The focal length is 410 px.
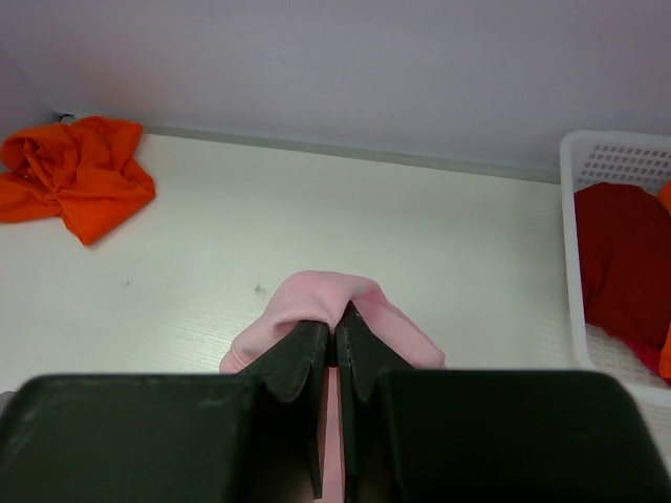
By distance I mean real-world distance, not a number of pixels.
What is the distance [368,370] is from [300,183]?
59.2cm

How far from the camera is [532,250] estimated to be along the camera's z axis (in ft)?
1.89

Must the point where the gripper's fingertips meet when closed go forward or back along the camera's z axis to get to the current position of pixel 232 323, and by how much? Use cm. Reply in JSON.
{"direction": "forward", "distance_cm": 39.8}

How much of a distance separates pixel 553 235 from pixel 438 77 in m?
0.27

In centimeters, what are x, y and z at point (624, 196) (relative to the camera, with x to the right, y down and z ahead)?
(38.1, -6.9, 53.2)

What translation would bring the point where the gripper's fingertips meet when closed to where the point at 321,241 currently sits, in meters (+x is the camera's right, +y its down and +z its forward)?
(-0.015, -0.033, 0.453)

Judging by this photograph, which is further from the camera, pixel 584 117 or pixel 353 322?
pixel 584 117

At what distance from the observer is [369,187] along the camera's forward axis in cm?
64.7

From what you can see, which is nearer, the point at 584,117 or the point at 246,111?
the point at 584,117

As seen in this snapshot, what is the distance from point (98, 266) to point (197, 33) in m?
0.36

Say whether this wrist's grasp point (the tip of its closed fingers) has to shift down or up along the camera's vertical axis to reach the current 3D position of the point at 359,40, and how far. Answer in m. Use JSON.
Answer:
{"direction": "up", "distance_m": 0.292}

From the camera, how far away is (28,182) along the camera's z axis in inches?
25.04

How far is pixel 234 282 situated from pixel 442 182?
1.146ft

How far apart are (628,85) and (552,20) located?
13.9 cm

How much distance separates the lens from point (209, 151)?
0.70m

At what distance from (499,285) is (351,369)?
518mm

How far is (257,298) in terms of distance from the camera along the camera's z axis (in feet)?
1.85

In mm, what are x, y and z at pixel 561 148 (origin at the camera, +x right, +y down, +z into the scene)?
(300, -133, 535)

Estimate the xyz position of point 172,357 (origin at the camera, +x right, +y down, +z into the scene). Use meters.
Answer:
(-0.205, 0.139, 0.528)

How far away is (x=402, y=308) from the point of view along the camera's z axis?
544 mm

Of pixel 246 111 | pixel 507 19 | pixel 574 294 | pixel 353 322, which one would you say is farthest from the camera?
pixel 246 111

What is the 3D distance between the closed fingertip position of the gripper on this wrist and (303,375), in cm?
7.1

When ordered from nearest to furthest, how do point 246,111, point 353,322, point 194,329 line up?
point 353,322 → point 194,329 → point 246,111

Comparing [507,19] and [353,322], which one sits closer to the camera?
[353,322]

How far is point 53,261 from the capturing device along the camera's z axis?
61.0 centimetres

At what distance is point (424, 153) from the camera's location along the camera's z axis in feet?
2.22

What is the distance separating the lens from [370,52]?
21.45 inches
